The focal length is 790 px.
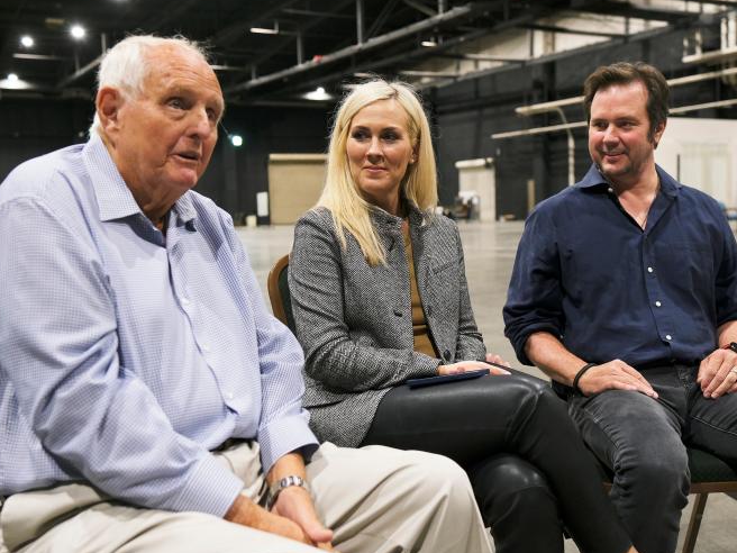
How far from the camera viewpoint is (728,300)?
2.05 metres

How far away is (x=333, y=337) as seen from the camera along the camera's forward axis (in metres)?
1.68

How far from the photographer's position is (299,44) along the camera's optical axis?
1743 cm

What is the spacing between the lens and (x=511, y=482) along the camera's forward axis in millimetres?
1408

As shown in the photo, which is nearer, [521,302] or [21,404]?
[21,404]

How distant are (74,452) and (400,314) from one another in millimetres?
865

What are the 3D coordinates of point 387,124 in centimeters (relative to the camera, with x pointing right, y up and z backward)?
(4, 36, -188)

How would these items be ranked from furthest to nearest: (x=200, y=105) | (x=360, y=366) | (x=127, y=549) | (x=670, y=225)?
(x=670, y=225) > (x=360, y=366) > (x=200, y=105) > (x=127, y=549)

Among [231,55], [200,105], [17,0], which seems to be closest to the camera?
[200,105]

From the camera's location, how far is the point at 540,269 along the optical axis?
199 cm

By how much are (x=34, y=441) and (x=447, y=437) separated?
2.39 ft

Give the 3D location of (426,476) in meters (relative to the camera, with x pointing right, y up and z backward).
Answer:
(0.09, -0.33, -1.30)

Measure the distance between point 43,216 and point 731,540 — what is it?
2124 millimetres

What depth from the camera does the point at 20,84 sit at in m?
20.6

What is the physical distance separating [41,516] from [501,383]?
0.82 m

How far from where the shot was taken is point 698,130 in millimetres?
14173

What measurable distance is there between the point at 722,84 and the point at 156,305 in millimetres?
16480

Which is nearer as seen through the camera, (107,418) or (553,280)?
(107,418)

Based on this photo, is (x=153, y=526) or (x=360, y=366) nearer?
(x=153, y=526)

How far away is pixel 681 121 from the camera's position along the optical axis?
14.1 meters

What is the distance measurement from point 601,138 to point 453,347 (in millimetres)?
642

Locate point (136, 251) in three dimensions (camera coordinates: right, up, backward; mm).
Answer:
(-377, 41, -1283)

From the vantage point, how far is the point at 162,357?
1.24 m
